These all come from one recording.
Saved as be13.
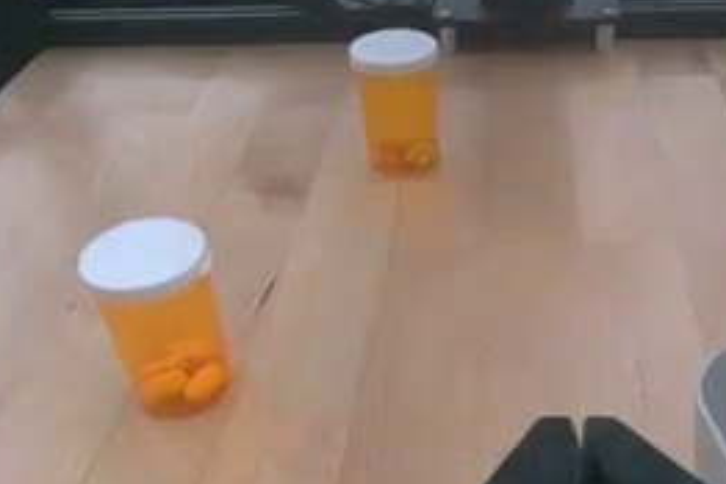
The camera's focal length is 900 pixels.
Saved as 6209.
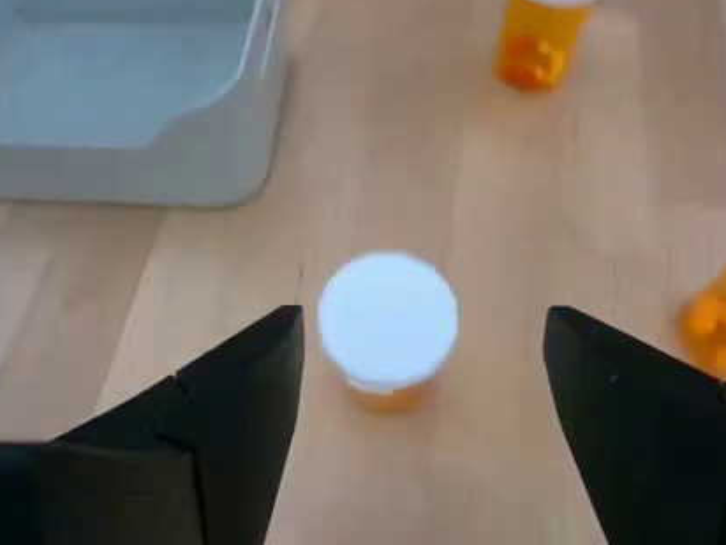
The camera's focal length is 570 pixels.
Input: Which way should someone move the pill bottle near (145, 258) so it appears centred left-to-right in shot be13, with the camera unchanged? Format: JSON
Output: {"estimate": "right"}
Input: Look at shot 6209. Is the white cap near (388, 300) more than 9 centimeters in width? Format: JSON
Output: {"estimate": false}
